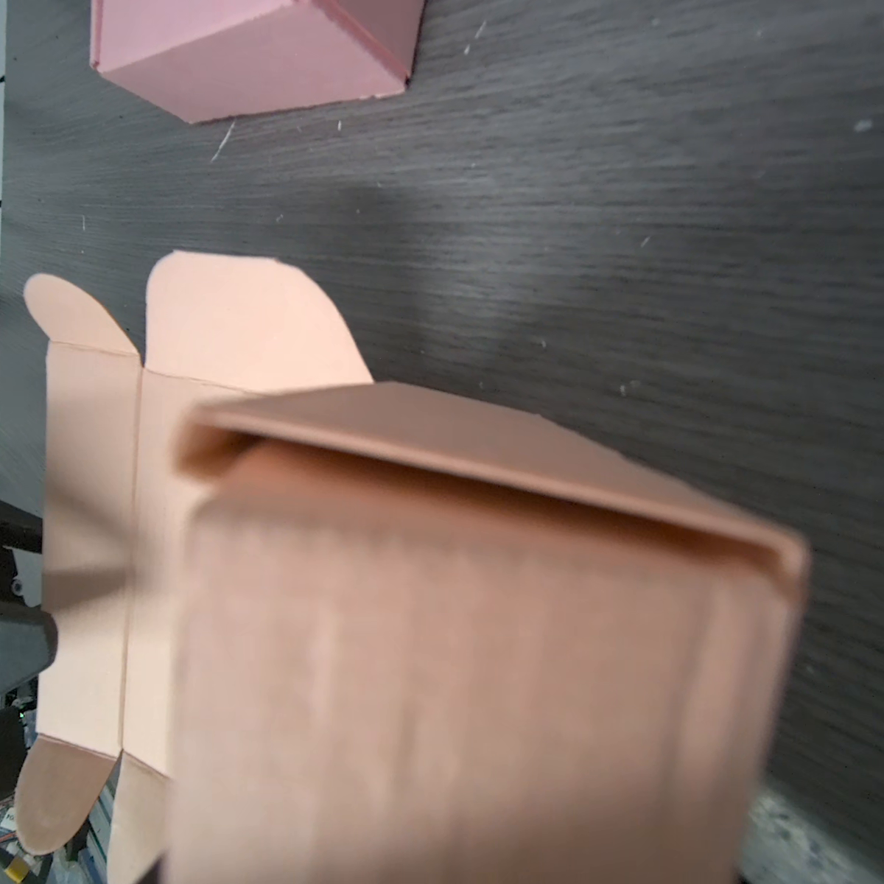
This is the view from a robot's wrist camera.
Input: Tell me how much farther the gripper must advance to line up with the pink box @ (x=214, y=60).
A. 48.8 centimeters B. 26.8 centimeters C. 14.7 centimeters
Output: C. 14.7 centimeters
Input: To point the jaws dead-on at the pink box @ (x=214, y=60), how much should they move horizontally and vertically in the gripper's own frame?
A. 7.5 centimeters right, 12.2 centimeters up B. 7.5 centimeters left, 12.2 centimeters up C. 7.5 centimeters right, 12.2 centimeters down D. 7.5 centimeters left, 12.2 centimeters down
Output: B. 7.5 centimeters left, 12.2 centimeters up
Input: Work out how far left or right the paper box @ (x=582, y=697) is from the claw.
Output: 1.5 centimeters right
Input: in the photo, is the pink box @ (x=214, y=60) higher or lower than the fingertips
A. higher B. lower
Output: A. higher
